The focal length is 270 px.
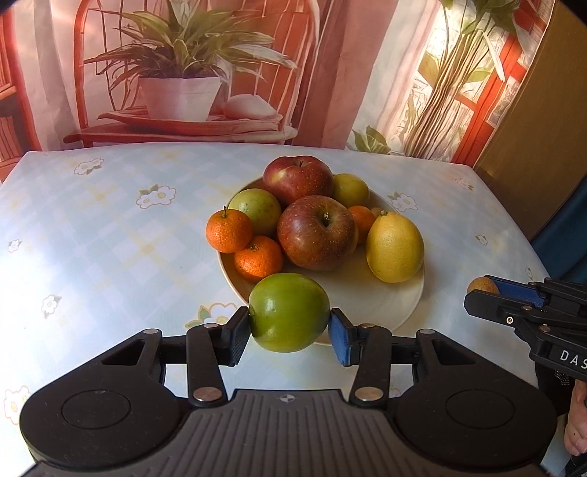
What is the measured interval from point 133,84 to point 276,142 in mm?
289

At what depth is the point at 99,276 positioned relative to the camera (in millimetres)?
207

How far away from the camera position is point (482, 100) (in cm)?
44.7

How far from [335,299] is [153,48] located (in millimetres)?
440

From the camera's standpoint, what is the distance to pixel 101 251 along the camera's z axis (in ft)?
0.728

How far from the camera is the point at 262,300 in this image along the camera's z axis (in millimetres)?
134

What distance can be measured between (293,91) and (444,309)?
40.3 centimetres

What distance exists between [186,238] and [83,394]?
0.212m

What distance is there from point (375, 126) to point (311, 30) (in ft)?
0.810

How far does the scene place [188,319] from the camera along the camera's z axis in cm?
20.4

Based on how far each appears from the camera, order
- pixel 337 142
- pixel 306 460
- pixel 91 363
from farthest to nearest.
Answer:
pixel 337 142
pixel 91 363
pixel 306 460

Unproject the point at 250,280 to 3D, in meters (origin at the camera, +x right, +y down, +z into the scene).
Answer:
(-0.030, 0.025, 0.214)

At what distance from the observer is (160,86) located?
0.362 meters

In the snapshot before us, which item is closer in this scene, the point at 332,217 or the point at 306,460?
the point at 306,460

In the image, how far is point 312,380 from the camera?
191mm

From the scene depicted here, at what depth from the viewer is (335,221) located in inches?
8.36

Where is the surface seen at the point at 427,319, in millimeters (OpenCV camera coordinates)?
(136, 70, 239)

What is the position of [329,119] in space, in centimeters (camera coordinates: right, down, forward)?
(8.0, -24.8, 48.6)

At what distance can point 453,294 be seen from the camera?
264mm

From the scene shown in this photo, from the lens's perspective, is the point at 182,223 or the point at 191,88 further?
the point at 191,88

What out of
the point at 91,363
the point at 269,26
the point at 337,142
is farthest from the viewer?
the point at 337,142

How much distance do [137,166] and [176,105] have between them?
0.546 feet
